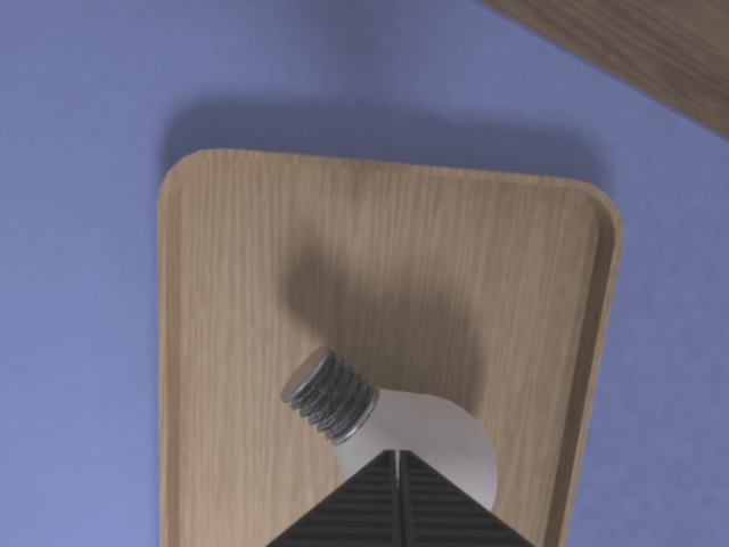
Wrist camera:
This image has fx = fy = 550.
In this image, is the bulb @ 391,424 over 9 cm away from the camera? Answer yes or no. yes
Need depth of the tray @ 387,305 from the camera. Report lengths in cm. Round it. Maybe 22 cm.
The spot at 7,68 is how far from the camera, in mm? Close to 206 mm.
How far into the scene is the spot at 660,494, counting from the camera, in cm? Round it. The spot at 660,494 sits about 24 cm away.
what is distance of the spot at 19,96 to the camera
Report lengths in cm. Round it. It's 21 cm away.
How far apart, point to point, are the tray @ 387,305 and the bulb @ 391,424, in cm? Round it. Roughly 5 cm.
